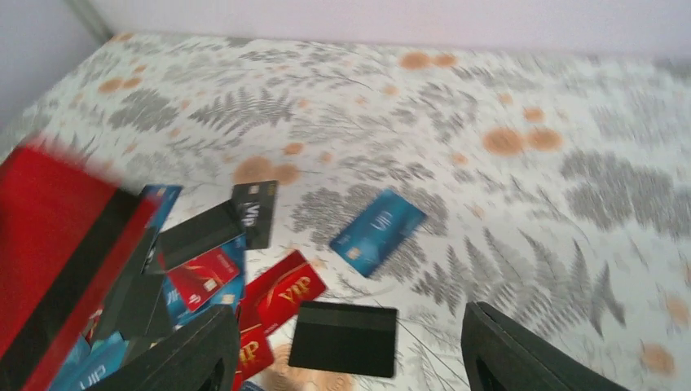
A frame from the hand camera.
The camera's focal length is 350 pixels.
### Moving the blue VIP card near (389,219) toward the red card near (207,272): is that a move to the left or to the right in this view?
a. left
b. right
a.

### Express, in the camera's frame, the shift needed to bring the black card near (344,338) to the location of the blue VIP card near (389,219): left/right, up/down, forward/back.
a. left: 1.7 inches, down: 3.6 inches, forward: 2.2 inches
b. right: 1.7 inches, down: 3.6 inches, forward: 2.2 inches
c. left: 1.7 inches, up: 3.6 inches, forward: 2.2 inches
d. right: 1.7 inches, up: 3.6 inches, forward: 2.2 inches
d.

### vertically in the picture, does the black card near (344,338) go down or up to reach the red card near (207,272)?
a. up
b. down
a.

